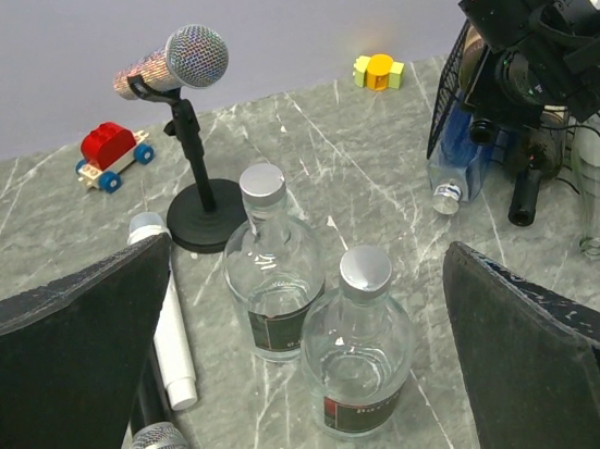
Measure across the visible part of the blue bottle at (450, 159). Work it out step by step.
Physical size: about 7.2 cm
Endpoints: (432, 151), (484, 174)
Apparent size = sqrt((484 - 432)^2 + (174 - 151)^2) = 57 px
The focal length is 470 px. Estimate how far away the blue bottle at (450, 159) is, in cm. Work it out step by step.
Distance = focal length * physical size / apparent size = 470 * 7.2 / 57 = 59.4 cm
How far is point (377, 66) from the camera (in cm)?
79.3
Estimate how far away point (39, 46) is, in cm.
61.0
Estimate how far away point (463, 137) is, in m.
0.611
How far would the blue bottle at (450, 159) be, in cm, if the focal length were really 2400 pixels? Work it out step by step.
Distance = focal length * physical size / apparent size = 2400 * 7.2 / 57 = 303.2 cm
